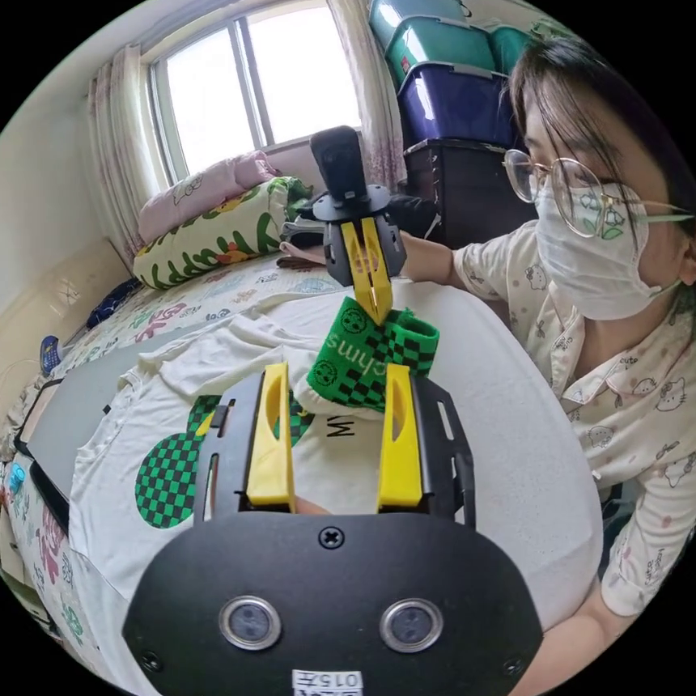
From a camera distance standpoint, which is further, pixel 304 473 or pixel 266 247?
pixel 266 247

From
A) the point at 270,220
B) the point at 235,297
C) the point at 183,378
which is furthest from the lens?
the point at 270,220

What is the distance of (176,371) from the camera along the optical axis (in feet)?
2.003

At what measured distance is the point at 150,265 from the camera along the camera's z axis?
1.558m

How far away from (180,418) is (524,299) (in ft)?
3.110

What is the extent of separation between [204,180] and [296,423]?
2.107m

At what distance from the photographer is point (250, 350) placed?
621 millimetres

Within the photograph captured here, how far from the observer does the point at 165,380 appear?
0.580m

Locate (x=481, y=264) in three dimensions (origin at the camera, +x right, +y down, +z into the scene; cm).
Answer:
(40.3, -25.3, 59.5)

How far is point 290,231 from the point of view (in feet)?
3.739

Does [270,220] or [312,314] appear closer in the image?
[312,314]

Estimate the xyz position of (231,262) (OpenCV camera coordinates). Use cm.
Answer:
(-95.0, -71.0, 164.8)

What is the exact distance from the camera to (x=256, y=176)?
4.703 ft

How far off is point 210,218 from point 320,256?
117.6 cm

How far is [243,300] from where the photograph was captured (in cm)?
97.8

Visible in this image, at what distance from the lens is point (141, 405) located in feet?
1.670

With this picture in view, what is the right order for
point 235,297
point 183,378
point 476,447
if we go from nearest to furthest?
point 476,447 → point 183,378 → point 235,297

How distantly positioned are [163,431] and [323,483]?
43.5 centimetres

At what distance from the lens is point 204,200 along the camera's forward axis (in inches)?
56.81

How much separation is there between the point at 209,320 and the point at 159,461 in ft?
2.208

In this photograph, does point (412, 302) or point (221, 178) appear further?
point (221, 178)

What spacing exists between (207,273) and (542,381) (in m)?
2.225

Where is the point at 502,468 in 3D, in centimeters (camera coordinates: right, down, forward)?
(25.5, 19.2, 28.9)
